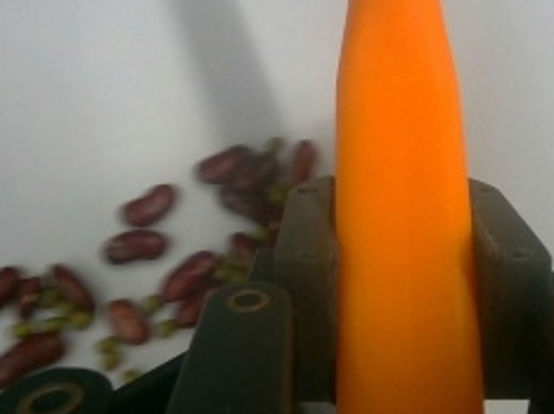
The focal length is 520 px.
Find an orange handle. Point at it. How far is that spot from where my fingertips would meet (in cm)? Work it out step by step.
Where the fingertips would meet: at (392, 257), depth: about 11.2 cm
Orange handle: at (410, 356), depth: about 7.0 cm
Forward = object depth - fingertip depth = 7.0 - 11.2 = -4.2 cm
Right of the fingertips: about -0.1 cm
Down from the fingertips: about 1.1 cm
Total distance = sqrt(forward^2 + right^2 + down^2) = sqrt((-4.2)^2 + (-0.1)^2 + 1.1^2) = 4.3 cm
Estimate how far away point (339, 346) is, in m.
0.074
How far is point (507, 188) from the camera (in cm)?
16.8
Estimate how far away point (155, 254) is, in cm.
13.2
